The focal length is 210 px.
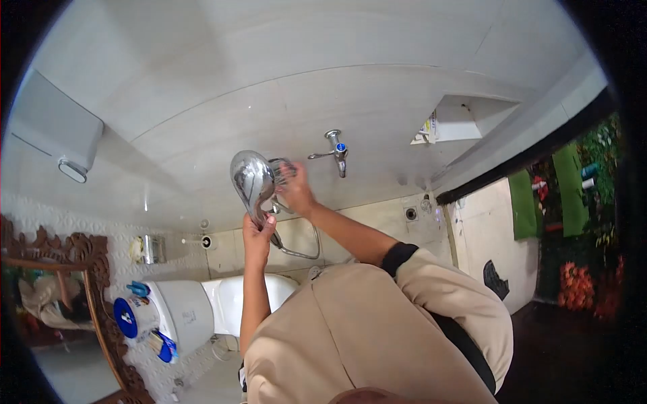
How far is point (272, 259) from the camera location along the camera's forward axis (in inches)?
54.44

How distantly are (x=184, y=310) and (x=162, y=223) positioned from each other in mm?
537

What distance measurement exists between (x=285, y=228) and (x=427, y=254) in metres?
1.228

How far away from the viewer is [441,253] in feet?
4.219

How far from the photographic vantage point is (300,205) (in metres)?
0.476

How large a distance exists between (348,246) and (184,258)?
1.233 meters

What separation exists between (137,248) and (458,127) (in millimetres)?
1420

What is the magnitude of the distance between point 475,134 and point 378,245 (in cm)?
52.5

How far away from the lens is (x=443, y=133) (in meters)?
0.526

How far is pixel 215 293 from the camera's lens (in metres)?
0.996

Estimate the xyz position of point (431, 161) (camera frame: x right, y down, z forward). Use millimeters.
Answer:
(871, -338, 1341)

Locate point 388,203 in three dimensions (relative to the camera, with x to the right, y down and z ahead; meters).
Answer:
(0.523, -0.023, 1.395)

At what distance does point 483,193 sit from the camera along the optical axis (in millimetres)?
1279

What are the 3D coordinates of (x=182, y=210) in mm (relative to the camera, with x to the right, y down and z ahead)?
(-870, 26, 1159)

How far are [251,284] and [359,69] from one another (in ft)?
1.333

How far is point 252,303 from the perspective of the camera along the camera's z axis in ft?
1.216

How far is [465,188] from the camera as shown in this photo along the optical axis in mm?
1048

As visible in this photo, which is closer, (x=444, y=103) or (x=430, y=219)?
(x=444, y=103)

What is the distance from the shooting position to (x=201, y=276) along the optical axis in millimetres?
1313
